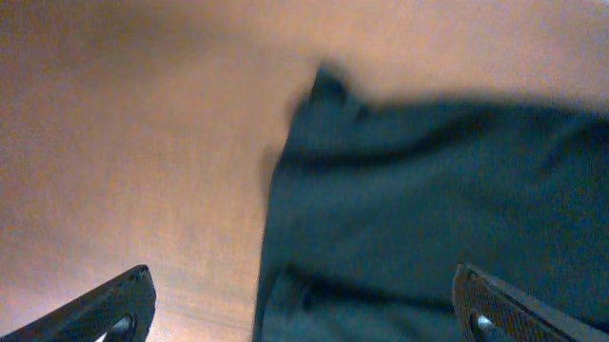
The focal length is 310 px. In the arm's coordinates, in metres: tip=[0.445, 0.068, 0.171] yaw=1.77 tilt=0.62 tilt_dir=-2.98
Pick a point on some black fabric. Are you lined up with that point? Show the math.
Black fabric: pixel (420, 186)
Where the gripper would land, going straight down: (296, 242)
Error right in the picture ≈ 0.112 m
Error up in the picture ≈ 0.052 m
Picture right, in the arm's axes = (cos(yaw), sin(yaw)) = (cos(1.77), sin(1.77)) = (-0.198, 0.980)
Picture up, in the arm's axes = (-sin(yaw), cos(yaw)) = (-0.980, -0.198)
Move = error right * picture right + error up * picture up = 0.112 * (-0.198, 0.980) + 0.052 * (-0.980, -0.198) = (-0.073, 0.099) m
Target = tip + move = (0.445, 0.068) + (-0.073, 0.099) = (0.372, 0.167) m
Length of the move = sqrt((-0.073)^2 + 0.099^2) = 0.123 m
Lined up (within 0.02 m)? 0.123 >= 0.02, so no
